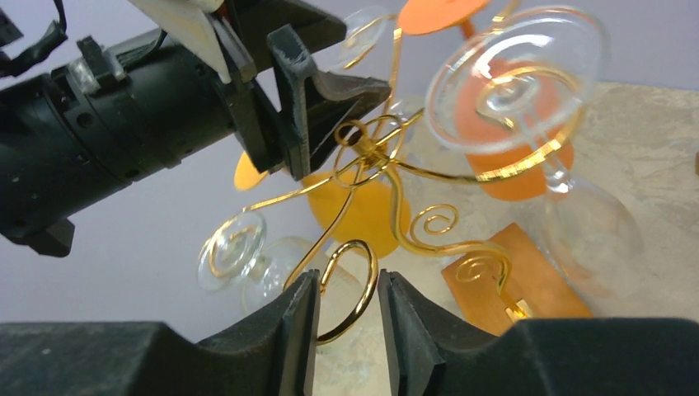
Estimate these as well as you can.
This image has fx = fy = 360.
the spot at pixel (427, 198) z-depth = 24.0 in
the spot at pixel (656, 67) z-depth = 17.7 in
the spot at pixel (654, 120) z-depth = 17.6 in
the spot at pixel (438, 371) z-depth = 2.8 in
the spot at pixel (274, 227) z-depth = 25.8 in
